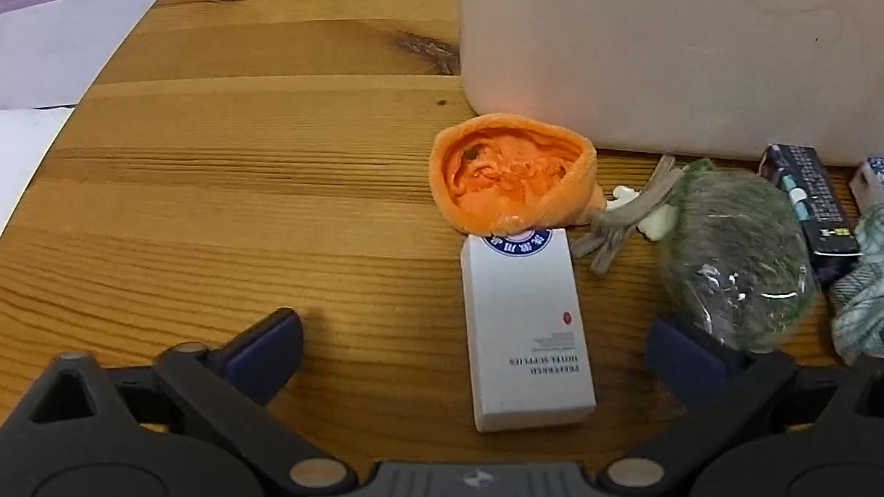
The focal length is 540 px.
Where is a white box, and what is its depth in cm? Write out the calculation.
Position in the image: (523, 316)
Edges: (468, 335), (582, 324)
Size in the image = √((582 − 468)² + (335 − 324)²) = 115 px
Actual size ≈ 3.2 cm
Depth = focal length × actual size / size in the image = 540 × 3.2 / 115 = 15.0 cm
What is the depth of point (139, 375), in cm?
8.4
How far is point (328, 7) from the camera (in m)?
0.28
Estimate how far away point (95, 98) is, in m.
0.23
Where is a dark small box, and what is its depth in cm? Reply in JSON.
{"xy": [796, 169], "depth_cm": 17.4}
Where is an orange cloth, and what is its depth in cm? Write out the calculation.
Position in the image: (503, 175)
Edges: (431, 184), (596, 160)
Size in the image = √((596 − 431)² + (184 − 160)²) = 167 px
Actual size ≈ 5.3 cm
Depth = focal length × actual size / size in the image = 540 × 5.3 / 167 = 17.1 cm
